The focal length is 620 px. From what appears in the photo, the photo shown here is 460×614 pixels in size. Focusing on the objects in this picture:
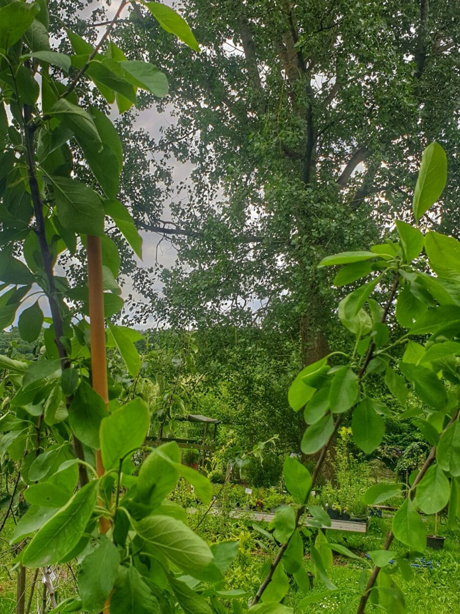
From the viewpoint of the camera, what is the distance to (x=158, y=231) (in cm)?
906

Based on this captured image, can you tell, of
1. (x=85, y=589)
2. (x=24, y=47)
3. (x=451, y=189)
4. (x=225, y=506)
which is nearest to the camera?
(x=85, y=589)

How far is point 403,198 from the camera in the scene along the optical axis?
712cm

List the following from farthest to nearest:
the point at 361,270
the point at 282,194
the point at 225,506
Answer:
the point at 282,194
the point at 225,506
the point at 361,270

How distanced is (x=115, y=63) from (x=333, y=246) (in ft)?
20.0

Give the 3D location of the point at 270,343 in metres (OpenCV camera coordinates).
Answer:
(0.49, 0.45, 7.64)

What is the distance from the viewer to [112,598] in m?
0.40

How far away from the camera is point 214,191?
355 inches

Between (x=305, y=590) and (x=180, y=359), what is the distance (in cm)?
255

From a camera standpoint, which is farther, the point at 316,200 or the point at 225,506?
the point at 316,200

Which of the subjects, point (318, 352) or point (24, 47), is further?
point (318, 352)

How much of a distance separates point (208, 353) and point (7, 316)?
276 inches

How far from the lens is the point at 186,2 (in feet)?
26.3

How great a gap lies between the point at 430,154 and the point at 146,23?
7855 mm

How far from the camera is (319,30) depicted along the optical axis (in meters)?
6.52

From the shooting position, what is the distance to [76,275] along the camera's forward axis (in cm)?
730

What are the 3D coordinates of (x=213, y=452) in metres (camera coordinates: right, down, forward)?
(-0.12, 1.03, 4.35)

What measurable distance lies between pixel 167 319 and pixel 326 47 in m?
3.64

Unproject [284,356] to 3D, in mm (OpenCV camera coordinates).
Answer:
(645, 599, 7452)

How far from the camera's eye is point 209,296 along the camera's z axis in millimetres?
7645

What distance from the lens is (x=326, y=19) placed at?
6469 millimetres

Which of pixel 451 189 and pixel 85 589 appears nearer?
pixel 85 589

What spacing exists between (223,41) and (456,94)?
2.94 meters
